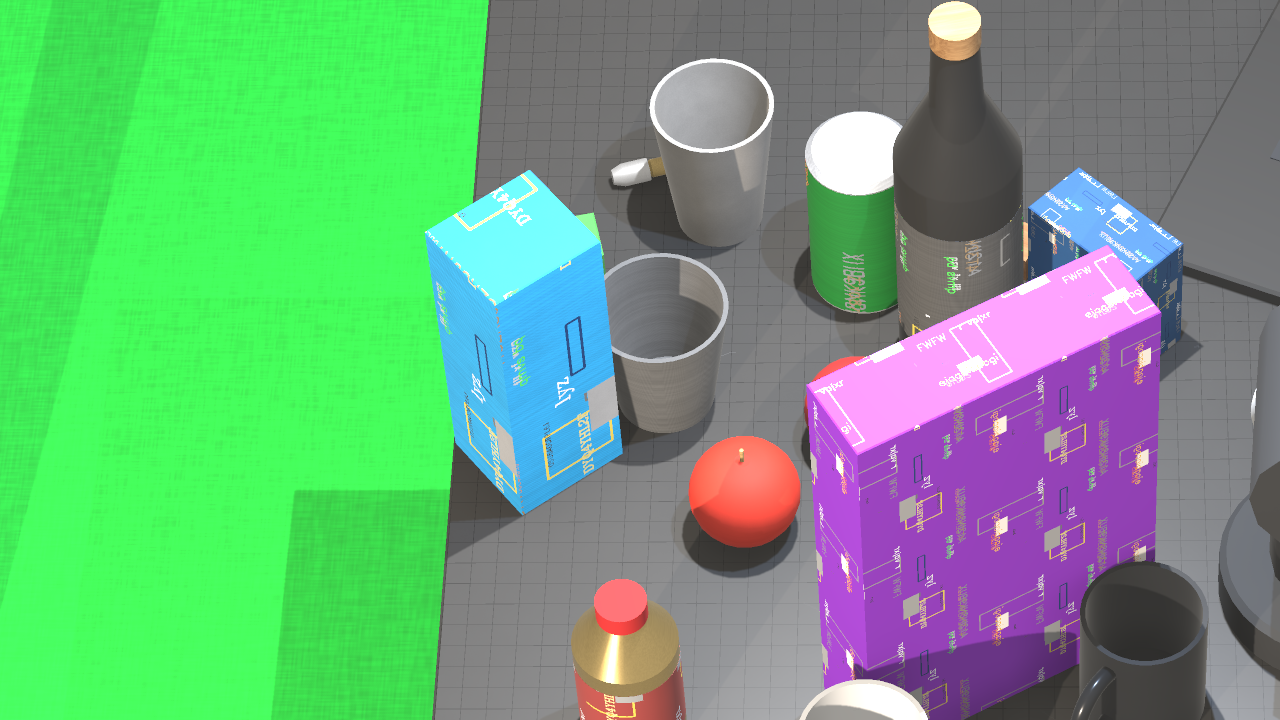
How far does the can located at 853,211 sit from the box located at 985,486? Use meters. Round it.
They're about 0.3 m apart.
please estimate depth for the box located at 985,486
Use meters. Round it.
Around 2.9 m.
Can you tell me whether the spot at 231,687 or the cup located at 665,339 is closer to the camera?
That would be the cup located at 665,339.
In this picture, how far from the camera is the can located at 853,211? Use meters. Round it.
Roughly 3.2 m.
For this image, determine the depth of the spot at 1111,715. Use meters. Round it.
Maybe 3.0 m.
How far do you reckon the cup located at 665,339 is from the spot at 231,687? Use meters. Round it.
Looks like 0.9 m.
So is the spot at 724,510 further from the camera than 7 m, would you say? Write 1 for yes and 0 for no.
0
Estimate the camera's range to the spot at 244,618. Use meters. Round it.
4.1 m.
